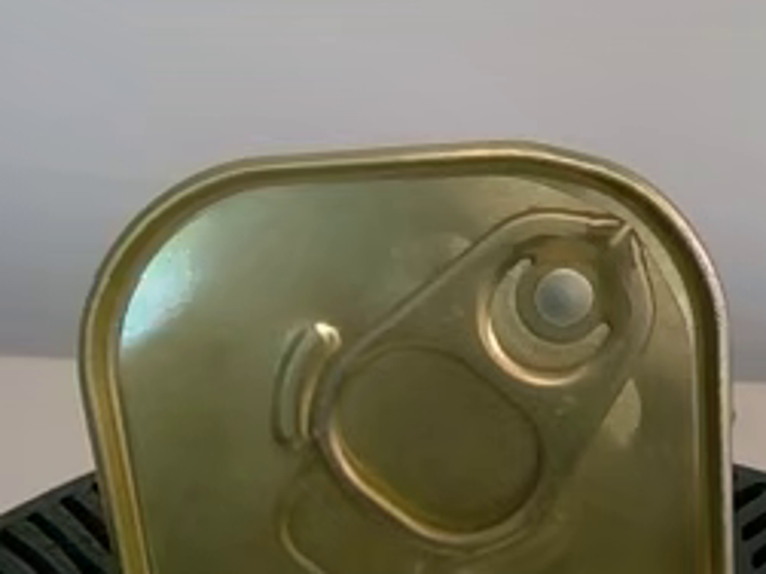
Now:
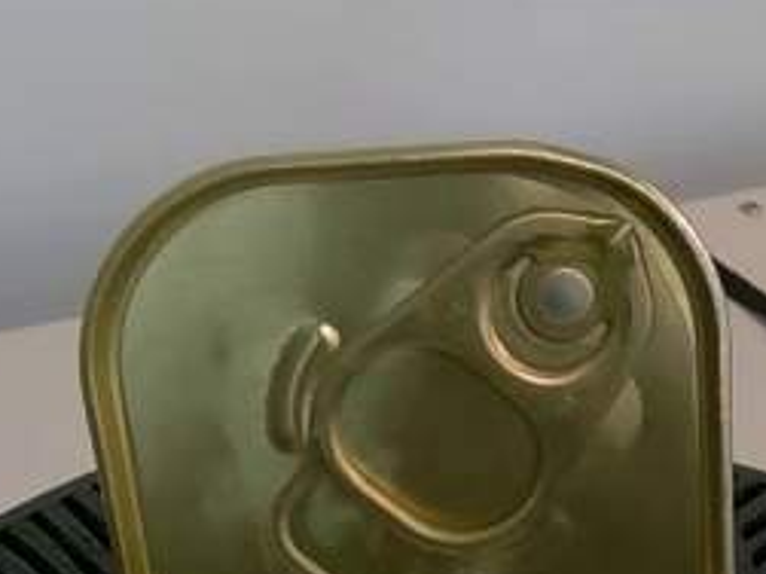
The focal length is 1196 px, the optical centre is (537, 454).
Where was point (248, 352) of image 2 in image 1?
moved
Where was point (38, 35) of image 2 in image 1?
[402, 28]
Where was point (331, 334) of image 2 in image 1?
moved
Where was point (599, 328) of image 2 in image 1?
moved
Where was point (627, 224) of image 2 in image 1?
moved
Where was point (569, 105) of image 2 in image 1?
out of view
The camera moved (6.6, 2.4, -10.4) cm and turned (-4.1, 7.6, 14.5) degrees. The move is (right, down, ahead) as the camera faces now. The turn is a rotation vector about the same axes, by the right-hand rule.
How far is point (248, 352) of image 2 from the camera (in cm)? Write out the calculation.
In image 1: it moved, so can't triangulate
Depth by eye ≈ 9.8 cm
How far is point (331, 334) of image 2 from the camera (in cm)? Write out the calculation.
In image 1: it moved, so can't triangulate
Depth by eye ≈ 9.8 cm
